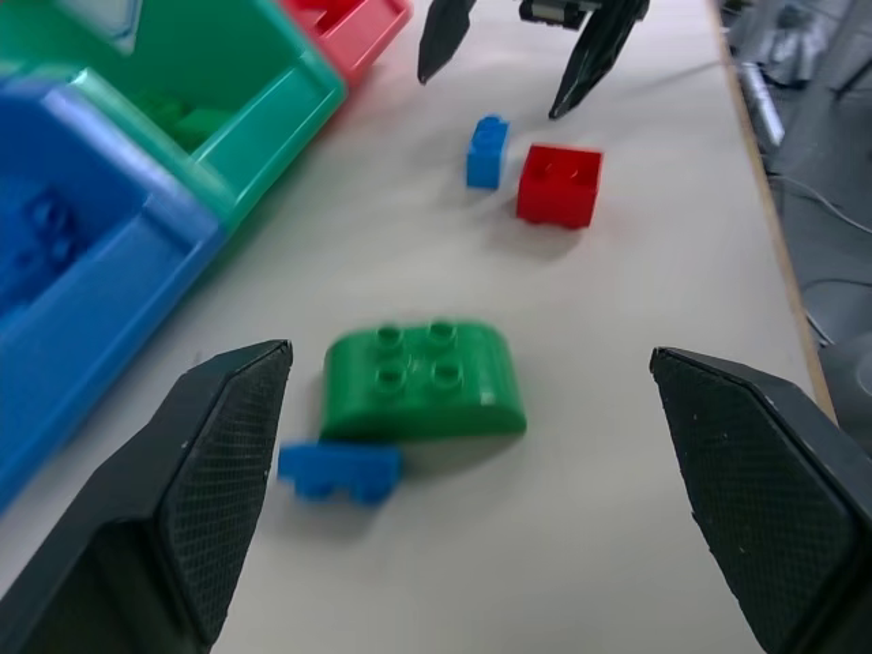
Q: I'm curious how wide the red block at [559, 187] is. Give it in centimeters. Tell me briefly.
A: The true width of the red block at [559, 187] is 3.1 centimeters.
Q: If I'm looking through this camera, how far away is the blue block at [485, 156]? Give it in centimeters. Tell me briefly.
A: The distance between the lens and the blue block at [485, 156] is 24.0 centimeters.
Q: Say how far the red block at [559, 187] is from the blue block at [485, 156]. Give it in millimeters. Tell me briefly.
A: The distance from the red block at [559, 187] to the blue block at [485, 156] is 41 millimeters.
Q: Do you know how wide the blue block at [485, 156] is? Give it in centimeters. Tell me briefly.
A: The width across the blue block at [485, 156] works out to 1.6 centimeters.
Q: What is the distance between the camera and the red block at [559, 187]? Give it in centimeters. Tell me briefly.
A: The red block at [559, 187] lies at roughly 21.7 centimeters from the camera.
